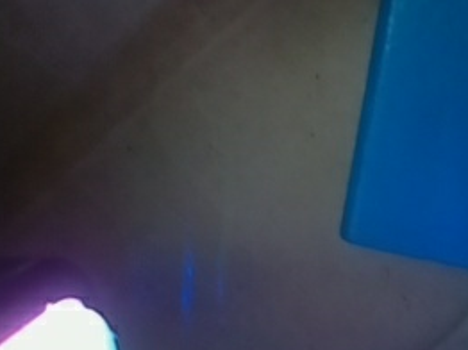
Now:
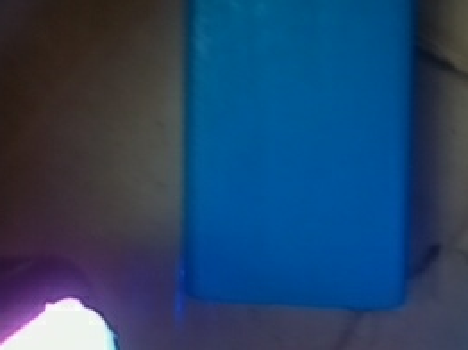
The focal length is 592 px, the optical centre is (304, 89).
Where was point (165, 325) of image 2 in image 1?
[298, 269]
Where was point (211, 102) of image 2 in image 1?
[399, 60]
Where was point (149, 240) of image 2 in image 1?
[293, 185]
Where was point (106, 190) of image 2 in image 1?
[257, 132]
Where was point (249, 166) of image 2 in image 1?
[427, 127]
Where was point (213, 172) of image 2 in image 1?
[391, 127]
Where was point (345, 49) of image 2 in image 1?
out of view
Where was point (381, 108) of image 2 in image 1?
out of view
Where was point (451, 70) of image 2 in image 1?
out of view
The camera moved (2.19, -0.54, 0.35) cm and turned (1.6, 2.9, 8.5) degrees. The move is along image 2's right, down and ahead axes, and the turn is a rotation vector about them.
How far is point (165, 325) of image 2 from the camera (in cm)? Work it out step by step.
Same point in image 1: (298, 269)
Lens distortion: small
Without the rotation = (298, 269) rotated by (-1.6, -2.9, -8.5) degrees = (296, 288)
Shift in x = 296 - 165 = 131 px
Pixels from centre = 296 - 304 = -8 px
Depth = (focal length · move right - pixels from centre · move ahead) / shift = (592 · 2.19 - (-8) · 0.35) / 131 = (1296.48 - (-2.8)) / 131 = 1299.28 / 131 = 9.9 cm
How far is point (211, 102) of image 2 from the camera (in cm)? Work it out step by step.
Same point in image 1: (399, 60)
Lens distortion: small
Without the rotation = (399, 60) rotated by (-1.6, -2.9, -8.5) degrees = (364, 65)
Shift in x = 364 - 211 = 153 px
Pixels from centre = 364 - 304 = 60 px
Depth = (focal length · move right - pixels from centre · move ahead) / shift = (592 · 2.19 - 60 · 0.35) / 153 = (1296.48 - 21) / 153 = 1275.48 / 153 = 8.3 cm
